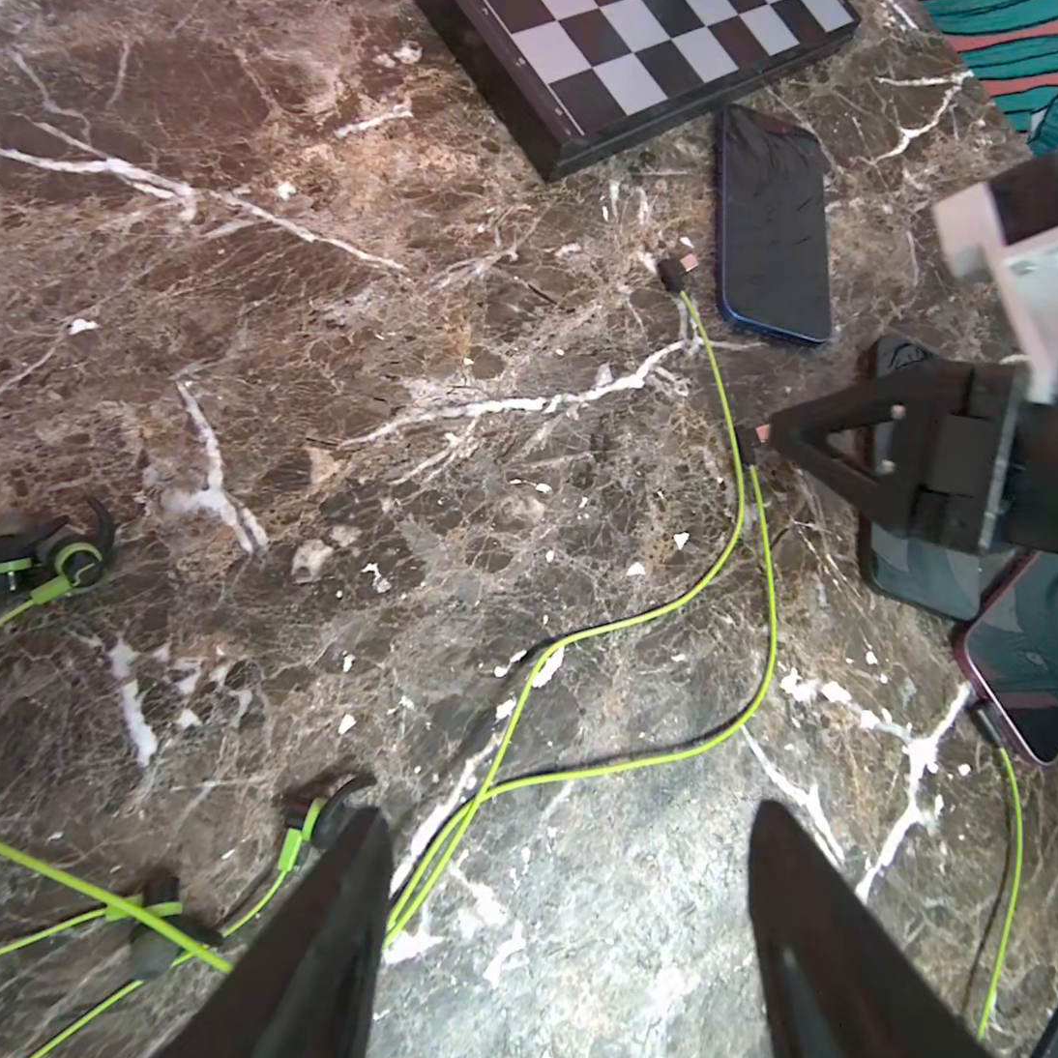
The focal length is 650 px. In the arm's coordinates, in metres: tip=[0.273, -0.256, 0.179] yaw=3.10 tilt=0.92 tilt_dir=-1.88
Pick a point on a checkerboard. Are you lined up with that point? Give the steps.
Checkerboard: at (630, 14)
Spot straight below the gripper: (423, 793)
Offset right in the image ~ 0.079 m
Offset up in the image ~ 0.376 m
Image right, in the arm's axes = (cos(yaw), sin(yaw)) = (cos(3.10), sin(3.10)) = (-0.999, 0.042)
Image up, in the arm's axes = (-sin(yaw), cos(yaw)) = (-0.042, -0.999)
Move = offset right * image right + offset up * image up = 0.079 * (-0.999, 0.042) + 0.376 * (-0.042, -0.999) = (-0.095, -0.372) m
Goal = tip + move = (0.273, -0.256) + (-0.095, -0.372) = (0.178, -0.628) m
Length of the move = sqrt((-0.095)**2 + (-0.372)**2) = 0.384 m
Lined up (within 0.02 m)? 0.384 >= 0.02, so no
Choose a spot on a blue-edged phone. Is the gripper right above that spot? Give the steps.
Blue-edged phone: at (773, 227)
Spot straight below the gripper: (423, 793)
Offset right in the image ~ 0.177 m
Offset up in the image ~ 0.282 m
Image right, in the arm's axes = (cos(yaw), sin(yaw)) = (cos(3.10), sin(3.10)) = (-0.999, 0.042)
Image up, in the arm's axes = (-sin(yaw), cos(yaw)) = (-0.042, -0.999)
Move = offset right * image right + offset up * image up = 0.177 * (-0.999, 0.042) + 0.282 * (-0.042, -0.999) = (-0.189, -0.274) m
Goal = tip + move = (0.273, -0.256) + (-0.189, -0.274) = (0.084, -0.530) m
Length of the move = sqrt((-0.189)**2 + (-0.274)**2) = 0.333 m
Lined up (within 0.02 m)? 0.333 >= 0.02, so no
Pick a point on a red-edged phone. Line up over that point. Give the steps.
Red-edged phone: at (1050, 670)
Spot straight below the gripper: (423, 793)
Offset right in the image ~ 0.323 m
Offset up in the image ~ 0.050 m
Image right, in the arm's axes = (cos(yaw), sin(yaw)) = (cos(3.10), sin(3.10)) = (-0.999, 0.042)
Image up, in the arm's axes = (-sin(yaw), cos(yaw)) = (-0.042, -0.999)
Move = offset right * image right + offset up * image up = 0.323 * (-0.999, 0.042) + 0.050 * (-0.042, -0.999) = (-0.325, -0.036) m
Goal = tip + move = (0.273, -0.256) + (-0.325, -0.036) = (-0.052, -0.292) m
Length of the move = sqrt((-0.325)**2 + (-0.036)**2) = 0.327 m
Lined up already (within 0.02 m)? 0.327 >= 0.02, so no
